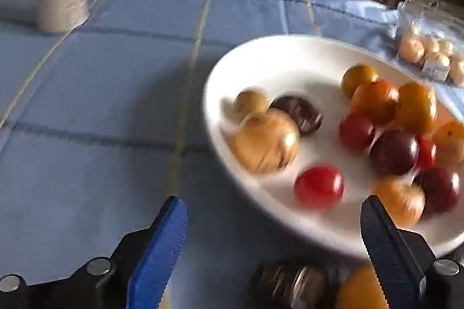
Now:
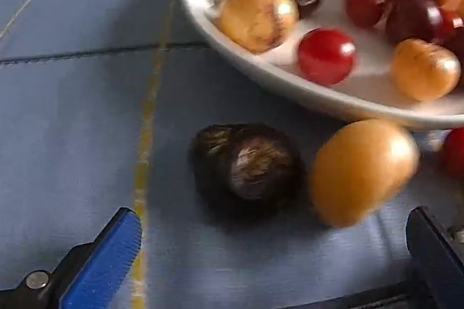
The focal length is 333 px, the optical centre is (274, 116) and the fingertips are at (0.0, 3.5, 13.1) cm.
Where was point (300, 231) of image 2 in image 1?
out of view
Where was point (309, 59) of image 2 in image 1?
[305, 193]
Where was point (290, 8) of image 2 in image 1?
[294, 138]
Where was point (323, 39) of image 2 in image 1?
[318, 177]
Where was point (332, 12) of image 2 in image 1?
[328, 132]
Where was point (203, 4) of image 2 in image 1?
[218, 114]
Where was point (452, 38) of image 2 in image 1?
[425, 173]
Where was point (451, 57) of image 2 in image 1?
[421, 196]
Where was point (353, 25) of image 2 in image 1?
[345, 149]
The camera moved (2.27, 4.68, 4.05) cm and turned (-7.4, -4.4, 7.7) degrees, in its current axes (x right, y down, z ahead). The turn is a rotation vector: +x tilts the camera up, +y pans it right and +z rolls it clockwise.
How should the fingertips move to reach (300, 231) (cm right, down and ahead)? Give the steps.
Match in image 1: out of view, so can't triangulate
Depth by eye ~ 13.5 cm
Right of the camera ~ 1.1 cm
Down from the camera ~ 4.9 cm
Offset = (right, down, depth) - fingertips = (1.1, 4.9, 13.5) - (0.0, 3.5, 13.1) = (1.1, 1.4, 0.4) cm
Is that point where the fingertips would close? maybe
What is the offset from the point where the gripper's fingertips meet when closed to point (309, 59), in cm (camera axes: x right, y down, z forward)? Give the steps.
Match in image 1: (305, 193)
Lens distortion: small
With the camera's turn undone = (305, 193) rotated by (7.4, 4.4, -7.7) degrees = (337, 143)
Shift in y = 143 - 59 = 84 px
Pixels from centre = 143 - 116 = 27 px
Depth = (focal length * move down - pixels from centre * move ahead) / shift = (333 * 4.68 - 27 * 4.05) / 84 = (1558.44 - 109.35) / 84 = 1449.09 / 84 = 17.3 cm
Right of the camera = (x - centre x) * depth / focal length = (309 - 274) * 17.3 / 333 = 1.8 cm
Down from the camera = (y - centre y) * depth / focal length = (59 - 116) * 17.3 / 333 = -3.0 cm
Offset = (right, down, depth) - fingertips = (1.8, -3.0, 17.3) - (0.0, 3.5, 13.1) = (1.8, -6.5, 4.2) cm
Is that point where the fingertips would close? no
